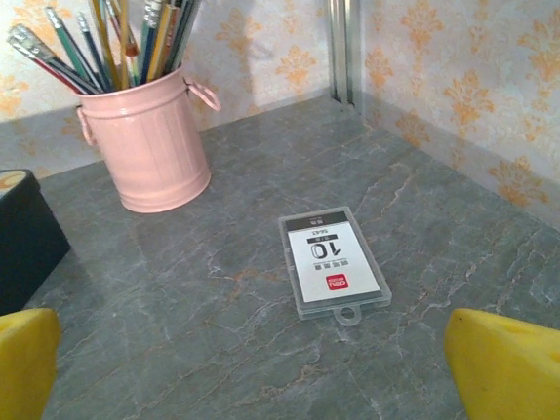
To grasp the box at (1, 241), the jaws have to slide left.
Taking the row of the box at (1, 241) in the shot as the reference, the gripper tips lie below it.
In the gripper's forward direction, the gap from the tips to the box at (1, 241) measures 5.7 inches.
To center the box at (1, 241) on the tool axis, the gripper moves 6.7 inches to the left and 2.9 inches down.
